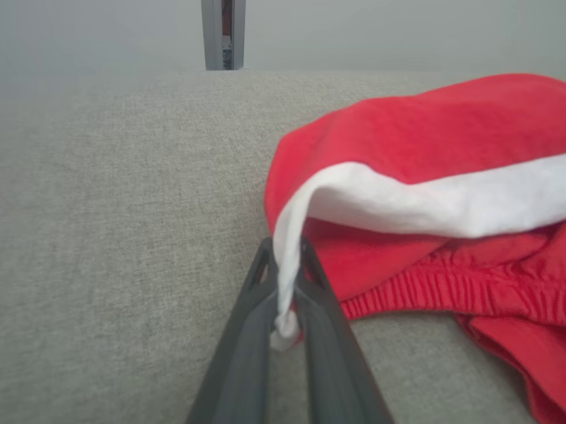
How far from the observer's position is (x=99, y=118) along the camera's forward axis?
0.616 feet

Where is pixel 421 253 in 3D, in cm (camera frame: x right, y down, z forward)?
(5.1, 1.5, 10.8)

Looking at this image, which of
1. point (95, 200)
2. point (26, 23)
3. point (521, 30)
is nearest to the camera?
point (95, 200)

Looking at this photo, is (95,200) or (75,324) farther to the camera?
(95,200)

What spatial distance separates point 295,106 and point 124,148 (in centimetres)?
12.3

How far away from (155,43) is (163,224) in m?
0.457

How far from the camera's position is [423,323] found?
120 millimetres

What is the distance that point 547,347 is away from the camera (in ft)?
0.341

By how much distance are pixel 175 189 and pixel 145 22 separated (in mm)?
434

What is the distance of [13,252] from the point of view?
4.66 inches

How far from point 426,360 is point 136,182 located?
15.3 cm

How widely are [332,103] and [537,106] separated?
0.139 metres

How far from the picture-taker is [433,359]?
11.2cm

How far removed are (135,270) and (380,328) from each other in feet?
0.330

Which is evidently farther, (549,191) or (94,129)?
(94,129)

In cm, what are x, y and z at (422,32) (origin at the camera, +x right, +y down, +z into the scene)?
(28.7, -37.1, 58.1)

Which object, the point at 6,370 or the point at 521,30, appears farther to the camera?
the point at 521,30

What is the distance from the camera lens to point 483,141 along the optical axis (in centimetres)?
11.4

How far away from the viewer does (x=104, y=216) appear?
0.135m

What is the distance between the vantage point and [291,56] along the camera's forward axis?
21.88 inches

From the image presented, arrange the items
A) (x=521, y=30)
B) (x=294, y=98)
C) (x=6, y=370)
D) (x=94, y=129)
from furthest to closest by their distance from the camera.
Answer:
(x=521, y=30), (x=294, y=98), (x=94, y=129), (x=6, y=370)

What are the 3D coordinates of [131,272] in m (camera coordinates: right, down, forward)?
(-0.060, 0.024, 0.119)

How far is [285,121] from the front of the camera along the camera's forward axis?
20.5 cm
